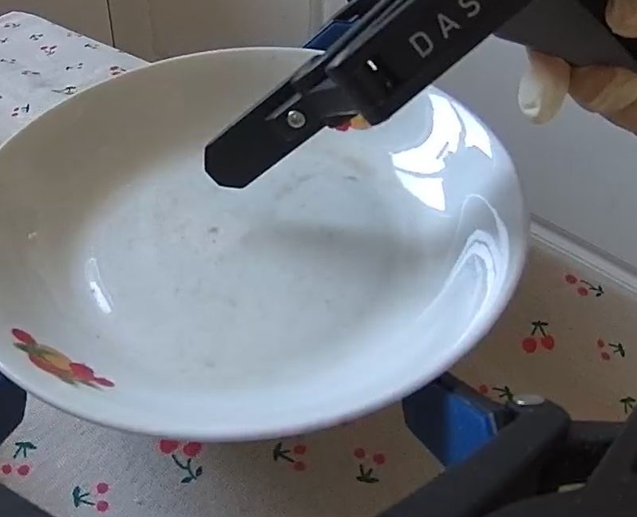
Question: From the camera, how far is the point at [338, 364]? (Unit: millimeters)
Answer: 158

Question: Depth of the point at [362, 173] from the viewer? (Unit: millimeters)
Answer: 214

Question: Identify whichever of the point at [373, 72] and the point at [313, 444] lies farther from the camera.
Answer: point at [313, 444]

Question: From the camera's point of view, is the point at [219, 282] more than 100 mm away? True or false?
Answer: True

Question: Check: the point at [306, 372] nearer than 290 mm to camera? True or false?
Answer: True

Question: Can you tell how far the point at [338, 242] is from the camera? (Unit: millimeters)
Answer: 194

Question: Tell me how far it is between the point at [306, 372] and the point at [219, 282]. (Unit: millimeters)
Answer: 41

